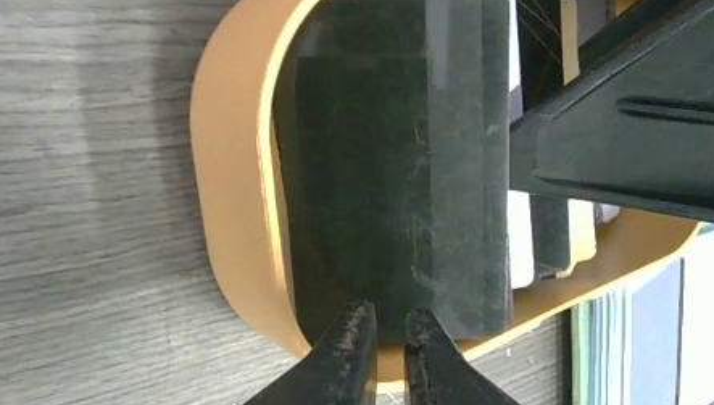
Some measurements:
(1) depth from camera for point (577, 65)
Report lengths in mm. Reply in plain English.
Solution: The distance from the camera to point (577, 65) is 201 mm.
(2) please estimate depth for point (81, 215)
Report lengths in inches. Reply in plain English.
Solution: The z-distance from the camera to point (81, 215) is 6.3 in.
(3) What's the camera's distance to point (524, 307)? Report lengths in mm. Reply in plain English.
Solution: The range from the camera to point (524, 307) is 206 mm.
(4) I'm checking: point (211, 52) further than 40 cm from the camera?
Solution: No.
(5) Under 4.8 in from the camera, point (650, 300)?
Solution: No.
